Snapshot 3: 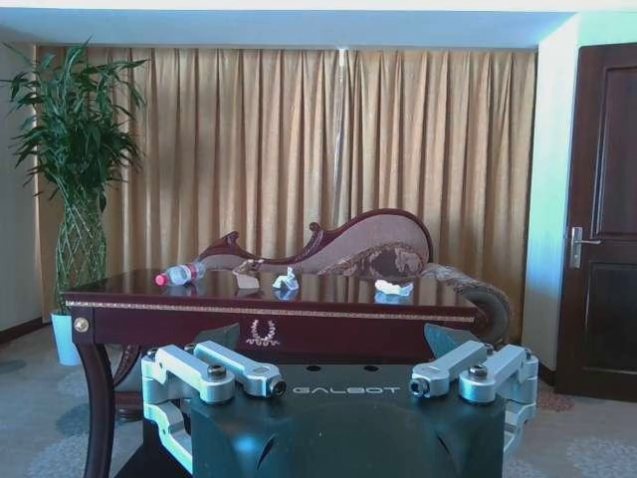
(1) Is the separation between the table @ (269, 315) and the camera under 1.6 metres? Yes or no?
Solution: yes
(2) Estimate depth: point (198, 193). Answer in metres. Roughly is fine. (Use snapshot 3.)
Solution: 3.3
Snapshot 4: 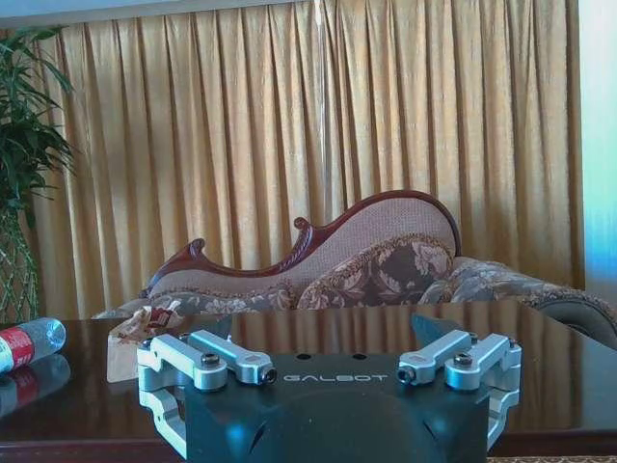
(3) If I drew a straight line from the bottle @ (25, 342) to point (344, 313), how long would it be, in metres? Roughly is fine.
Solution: 0.6
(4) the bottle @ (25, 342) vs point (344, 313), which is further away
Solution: point (344, 313)
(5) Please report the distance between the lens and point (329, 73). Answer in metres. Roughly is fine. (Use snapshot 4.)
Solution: 2.5
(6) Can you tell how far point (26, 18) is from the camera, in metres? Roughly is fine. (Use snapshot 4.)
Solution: 2.3
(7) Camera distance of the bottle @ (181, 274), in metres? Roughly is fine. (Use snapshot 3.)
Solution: 1.2
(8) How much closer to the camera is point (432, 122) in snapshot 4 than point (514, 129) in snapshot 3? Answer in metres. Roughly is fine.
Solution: 0.7
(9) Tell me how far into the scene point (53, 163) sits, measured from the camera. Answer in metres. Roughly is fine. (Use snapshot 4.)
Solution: 2.3
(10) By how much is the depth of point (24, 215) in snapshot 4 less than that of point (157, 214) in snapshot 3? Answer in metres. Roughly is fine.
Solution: 1.1
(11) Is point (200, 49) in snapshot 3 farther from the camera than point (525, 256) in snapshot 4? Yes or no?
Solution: yes
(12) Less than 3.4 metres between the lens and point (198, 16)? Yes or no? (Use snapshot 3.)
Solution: yes
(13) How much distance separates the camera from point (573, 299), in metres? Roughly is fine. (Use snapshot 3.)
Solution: 2.3
